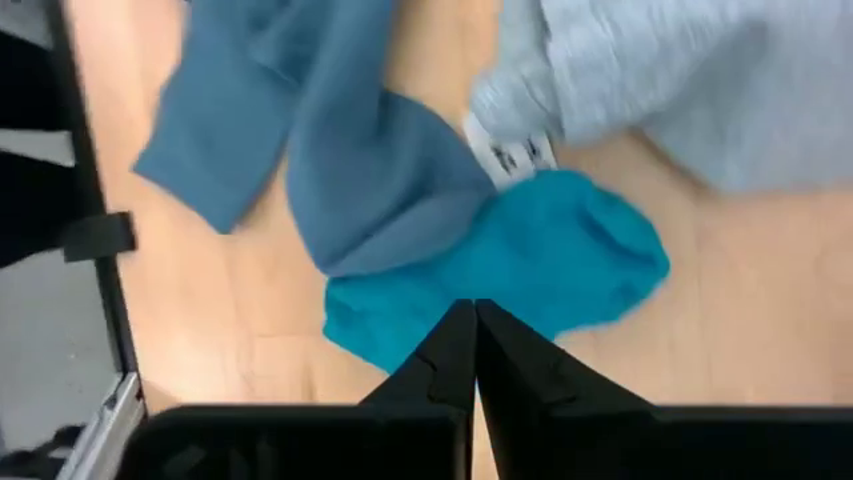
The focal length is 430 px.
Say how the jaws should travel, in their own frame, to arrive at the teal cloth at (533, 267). 4.0 cm to the right, 2.8 cm down and 9.2 cm forward.
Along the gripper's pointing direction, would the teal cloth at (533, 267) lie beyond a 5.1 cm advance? Yes.
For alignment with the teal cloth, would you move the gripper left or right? right
